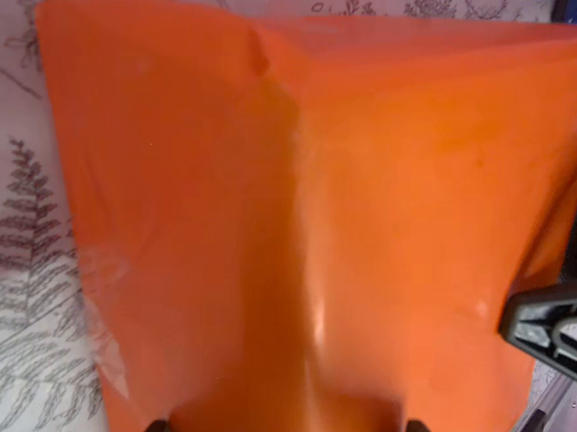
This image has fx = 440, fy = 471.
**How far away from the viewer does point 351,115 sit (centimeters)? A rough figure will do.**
6

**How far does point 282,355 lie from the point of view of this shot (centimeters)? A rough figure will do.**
7

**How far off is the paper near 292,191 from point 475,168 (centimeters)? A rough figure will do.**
5

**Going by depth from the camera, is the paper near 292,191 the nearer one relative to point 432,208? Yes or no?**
Yes

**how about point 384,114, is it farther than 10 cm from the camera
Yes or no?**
No

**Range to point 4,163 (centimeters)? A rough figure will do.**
10

